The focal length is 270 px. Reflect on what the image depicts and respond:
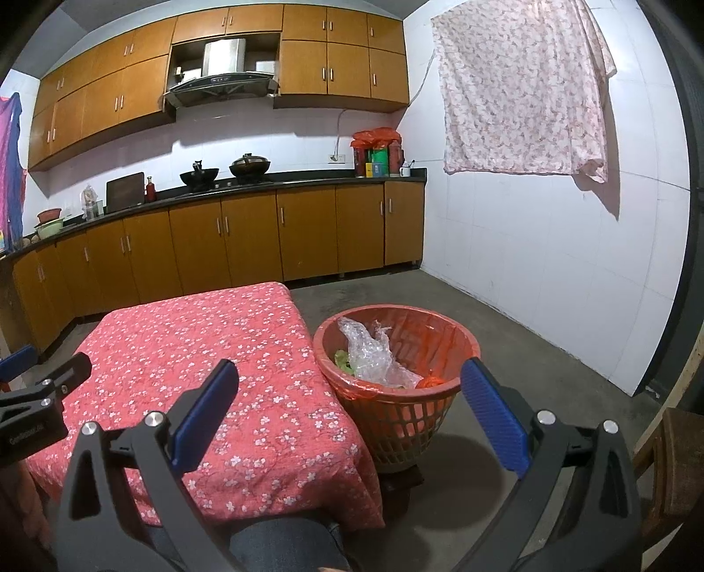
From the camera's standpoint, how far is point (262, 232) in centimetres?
175.8

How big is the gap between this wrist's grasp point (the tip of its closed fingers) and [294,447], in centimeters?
19.1

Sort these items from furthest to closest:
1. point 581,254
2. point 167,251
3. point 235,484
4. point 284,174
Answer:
1. point 284,174
2. point 167,251
3. point 581,254
4. point 235,484

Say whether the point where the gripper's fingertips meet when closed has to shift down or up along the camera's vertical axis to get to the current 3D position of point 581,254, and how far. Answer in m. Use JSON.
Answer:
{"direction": "up", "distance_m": 0.193}

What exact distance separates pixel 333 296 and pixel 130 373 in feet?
5.010

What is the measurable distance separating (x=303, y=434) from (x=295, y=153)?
234.6cm

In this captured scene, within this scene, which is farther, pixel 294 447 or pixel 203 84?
pixel 203 84

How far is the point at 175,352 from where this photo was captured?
40.9cm

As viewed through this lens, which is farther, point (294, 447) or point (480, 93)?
point (480, 93)

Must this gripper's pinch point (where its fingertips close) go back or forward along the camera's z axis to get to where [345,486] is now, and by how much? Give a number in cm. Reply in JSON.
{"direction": "forward", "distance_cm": 11.1}

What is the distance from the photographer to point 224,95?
5.354 feet

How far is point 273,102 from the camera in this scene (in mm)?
1905

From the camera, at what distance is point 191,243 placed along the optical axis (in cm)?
159.8

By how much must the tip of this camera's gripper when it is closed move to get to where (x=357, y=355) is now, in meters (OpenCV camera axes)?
(0.011, 0.080, 0.324)

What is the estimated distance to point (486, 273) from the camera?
1.590 metres

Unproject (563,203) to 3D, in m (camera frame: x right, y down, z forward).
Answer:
(1.039, -0.408, 0.966)

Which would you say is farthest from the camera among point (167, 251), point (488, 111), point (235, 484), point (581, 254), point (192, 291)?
point (192, 291)

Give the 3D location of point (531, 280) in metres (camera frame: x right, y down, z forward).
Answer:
(1.001, -0.040, 1.254)

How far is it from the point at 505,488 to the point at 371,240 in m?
1.827

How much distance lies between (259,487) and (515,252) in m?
1.582

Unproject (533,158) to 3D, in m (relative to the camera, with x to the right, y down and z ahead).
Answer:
(0.969, -0.684, 1.070)

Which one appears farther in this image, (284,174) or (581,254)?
(284,174)

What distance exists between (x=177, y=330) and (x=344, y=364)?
0.358m

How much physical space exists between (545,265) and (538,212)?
277 millimetres

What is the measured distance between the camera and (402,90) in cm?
187.5

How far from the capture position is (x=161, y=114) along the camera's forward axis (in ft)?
4.488

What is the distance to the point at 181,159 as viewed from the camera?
1.796 meters
